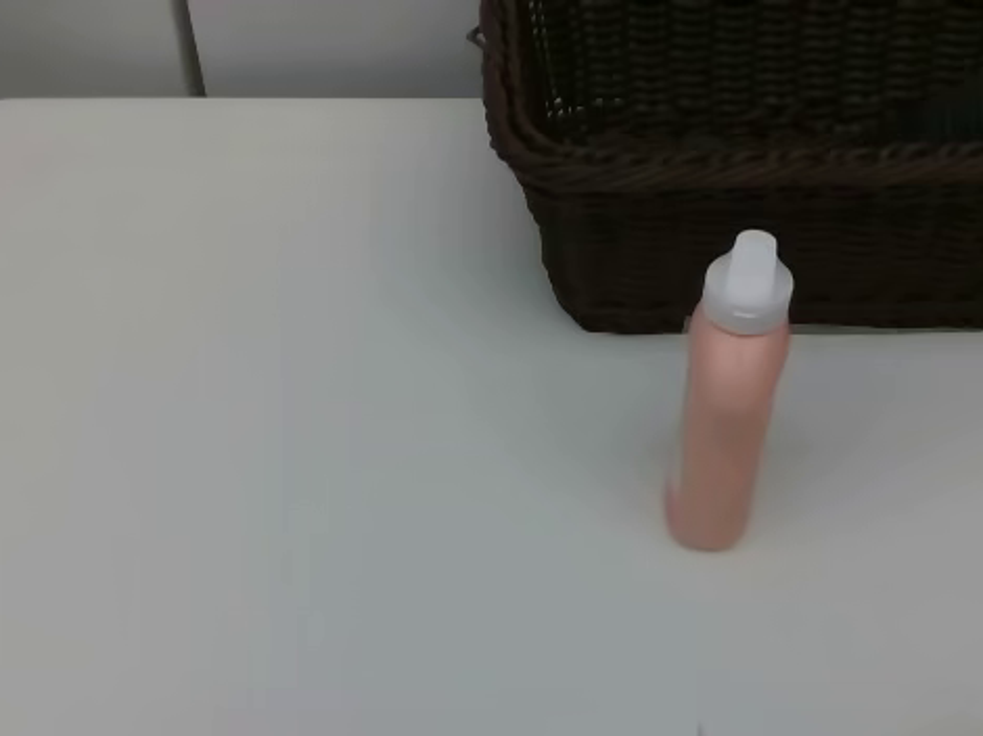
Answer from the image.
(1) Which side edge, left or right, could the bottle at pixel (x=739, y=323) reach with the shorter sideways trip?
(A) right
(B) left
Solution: A
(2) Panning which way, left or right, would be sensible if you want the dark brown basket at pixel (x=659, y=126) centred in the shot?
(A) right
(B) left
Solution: A
